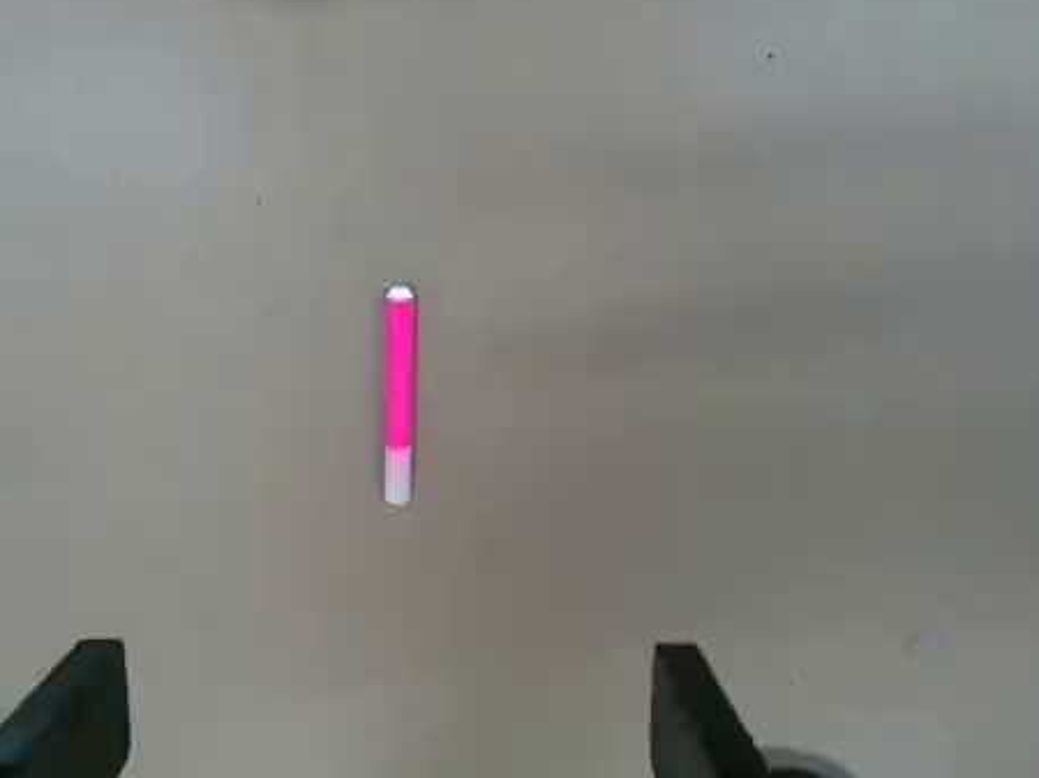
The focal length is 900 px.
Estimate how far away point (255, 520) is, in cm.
56.2
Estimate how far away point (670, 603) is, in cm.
58.8
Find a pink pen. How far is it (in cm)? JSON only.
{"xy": [400, 395], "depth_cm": 53.7}
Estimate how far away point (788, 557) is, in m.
0.58
